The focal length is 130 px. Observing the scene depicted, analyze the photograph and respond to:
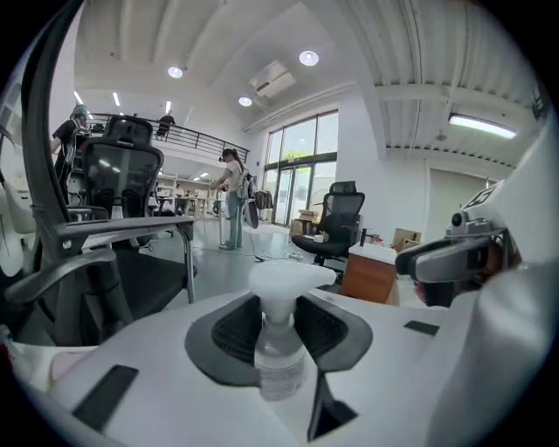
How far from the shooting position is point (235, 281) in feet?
3.828

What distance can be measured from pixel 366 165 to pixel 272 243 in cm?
304.8

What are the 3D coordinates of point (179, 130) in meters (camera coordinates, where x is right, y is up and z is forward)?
(-3.878, 3.786, 3.953)

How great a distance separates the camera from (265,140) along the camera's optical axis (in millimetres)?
5478

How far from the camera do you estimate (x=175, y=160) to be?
4.300 m

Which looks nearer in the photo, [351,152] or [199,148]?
[351,152]

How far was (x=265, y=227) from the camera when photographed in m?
4.499

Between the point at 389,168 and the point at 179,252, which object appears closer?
the point at 179,252

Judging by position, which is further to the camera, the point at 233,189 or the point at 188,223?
the point at 233,189

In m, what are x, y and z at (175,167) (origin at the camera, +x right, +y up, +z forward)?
(-4.567, 2.589, 4.881)

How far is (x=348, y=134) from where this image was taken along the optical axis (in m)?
3.028

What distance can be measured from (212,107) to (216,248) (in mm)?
6260

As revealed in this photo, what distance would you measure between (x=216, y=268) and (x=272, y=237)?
1.897 metres

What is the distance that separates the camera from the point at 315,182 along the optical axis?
4166mm

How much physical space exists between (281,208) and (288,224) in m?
0.748

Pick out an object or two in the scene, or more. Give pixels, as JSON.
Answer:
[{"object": "bottle", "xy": [279, 362]}]

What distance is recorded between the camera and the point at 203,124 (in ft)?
14.554

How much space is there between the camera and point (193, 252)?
5.317 feet
